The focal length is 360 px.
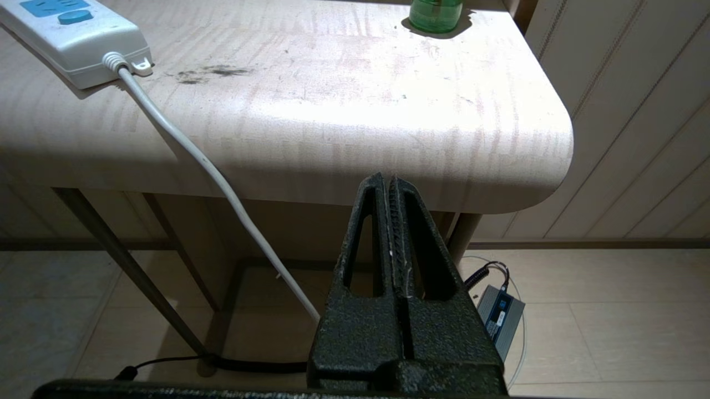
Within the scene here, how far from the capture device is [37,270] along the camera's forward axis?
888mm

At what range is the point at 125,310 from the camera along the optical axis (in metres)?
0.842

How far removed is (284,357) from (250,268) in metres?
0.245

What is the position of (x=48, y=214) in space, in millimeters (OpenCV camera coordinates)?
(-783, 33, 896)

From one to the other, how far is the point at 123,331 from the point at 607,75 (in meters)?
1.156

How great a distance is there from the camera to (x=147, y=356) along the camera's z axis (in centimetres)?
78.4

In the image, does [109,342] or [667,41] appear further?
[109,342]

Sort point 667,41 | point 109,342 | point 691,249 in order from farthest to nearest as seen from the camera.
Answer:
point 691,249 > point 109,342 > point 667,41

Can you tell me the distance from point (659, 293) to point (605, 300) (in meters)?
0.157

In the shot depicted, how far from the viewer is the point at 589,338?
88.0 cm

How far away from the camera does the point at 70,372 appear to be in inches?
30.09

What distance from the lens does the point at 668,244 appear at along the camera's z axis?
3.478 feet

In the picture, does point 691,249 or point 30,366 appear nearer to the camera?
point 30,366

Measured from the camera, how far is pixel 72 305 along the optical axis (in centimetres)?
84.3

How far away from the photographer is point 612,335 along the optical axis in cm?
88.4

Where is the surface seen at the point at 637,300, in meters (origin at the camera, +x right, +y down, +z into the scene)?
(0.750, 0.265, 0.941)

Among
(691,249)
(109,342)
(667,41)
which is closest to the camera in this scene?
(667,41)

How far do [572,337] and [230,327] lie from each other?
0.839 metres

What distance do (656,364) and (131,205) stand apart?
4.392 feet

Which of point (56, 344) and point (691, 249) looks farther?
point (691, 249)

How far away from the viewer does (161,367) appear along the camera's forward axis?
771 millimetres

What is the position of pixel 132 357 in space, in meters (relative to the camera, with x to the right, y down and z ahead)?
(-0.496, 0.345, 0.782)

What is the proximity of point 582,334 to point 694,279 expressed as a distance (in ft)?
1.306
